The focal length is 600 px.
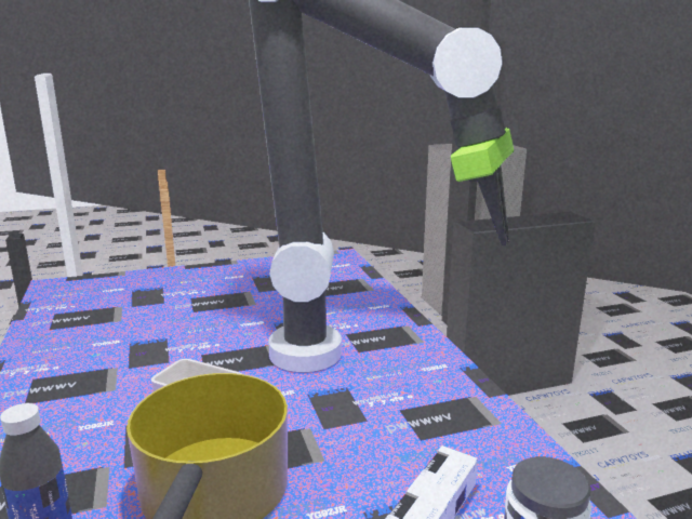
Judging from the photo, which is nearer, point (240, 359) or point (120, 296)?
point (240, 359)

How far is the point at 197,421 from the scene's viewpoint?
0.743 metres

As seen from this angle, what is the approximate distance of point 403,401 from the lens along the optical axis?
0.845 m

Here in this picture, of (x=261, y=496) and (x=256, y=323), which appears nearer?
(x=261, y=496)

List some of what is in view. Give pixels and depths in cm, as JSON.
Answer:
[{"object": "bottle", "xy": [31, 468], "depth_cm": 53.9}, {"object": "pot", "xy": [205, 434], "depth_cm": 75.3}]

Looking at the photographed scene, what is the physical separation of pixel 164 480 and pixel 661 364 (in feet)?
7.413

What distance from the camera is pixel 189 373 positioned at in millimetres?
898

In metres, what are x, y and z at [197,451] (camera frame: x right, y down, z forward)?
(-0.182, 0.236, 0.735)

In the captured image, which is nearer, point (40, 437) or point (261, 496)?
point (40, 437)

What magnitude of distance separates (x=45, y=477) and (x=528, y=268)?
167.6cm

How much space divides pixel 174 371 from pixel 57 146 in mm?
1555

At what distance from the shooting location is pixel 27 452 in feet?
1.767

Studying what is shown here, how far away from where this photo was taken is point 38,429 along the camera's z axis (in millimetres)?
550

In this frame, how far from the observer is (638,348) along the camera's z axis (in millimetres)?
2459

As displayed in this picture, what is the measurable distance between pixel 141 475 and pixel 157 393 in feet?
0.354

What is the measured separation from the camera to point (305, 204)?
2.813 feet

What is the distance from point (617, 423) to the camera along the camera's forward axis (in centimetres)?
196.5

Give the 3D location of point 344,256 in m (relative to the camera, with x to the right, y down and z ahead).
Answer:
(-0.004, -0.006, 1.437)
